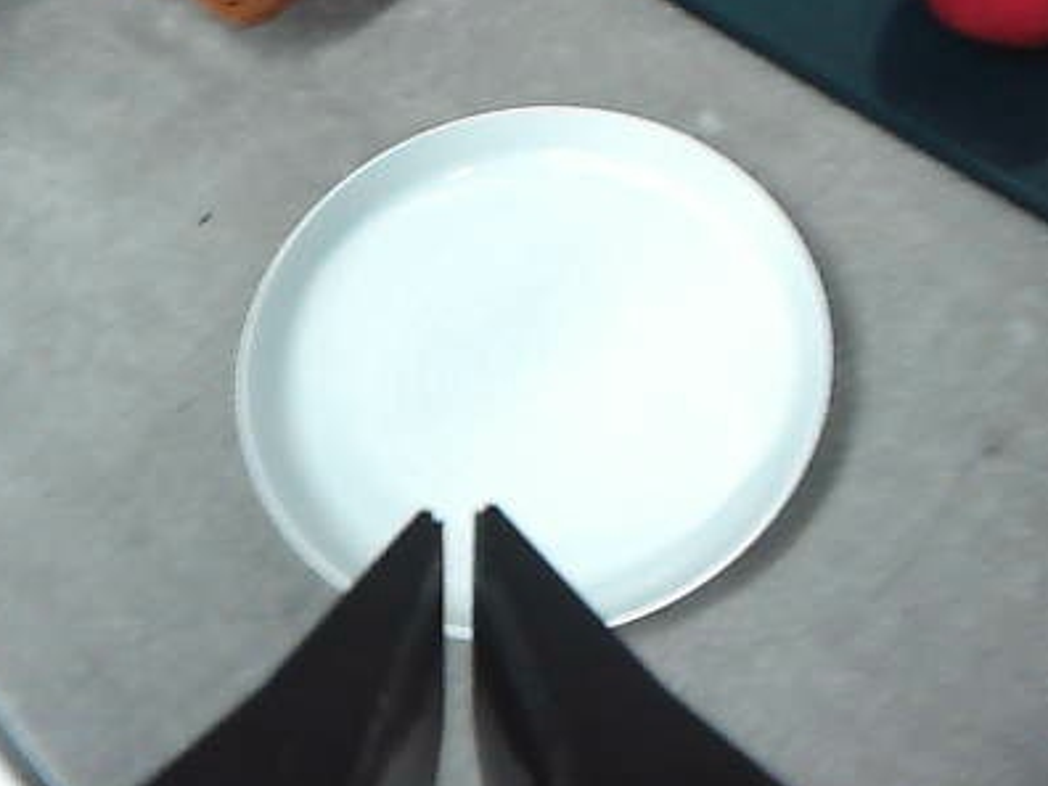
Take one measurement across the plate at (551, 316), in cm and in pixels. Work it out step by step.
Actual size ≈ 18.6 cm
Edges: (238, 389), (829, 347)
Size in the image = √((829 − 238)² + (389 − 347)²) = 592 px
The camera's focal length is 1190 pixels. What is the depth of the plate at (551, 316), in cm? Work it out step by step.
Depth = focal length × actual size / size in the image = 1190 × 18.6 / 592 = 37.4 cm
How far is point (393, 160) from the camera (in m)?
0.424
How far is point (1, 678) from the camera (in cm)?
36.9
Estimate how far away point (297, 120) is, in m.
0.465
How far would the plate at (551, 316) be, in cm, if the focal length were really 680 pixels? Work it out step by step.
Depth = focal length × actual size / size in the image = 680 × 18.6 / 592 = 21.4 cm
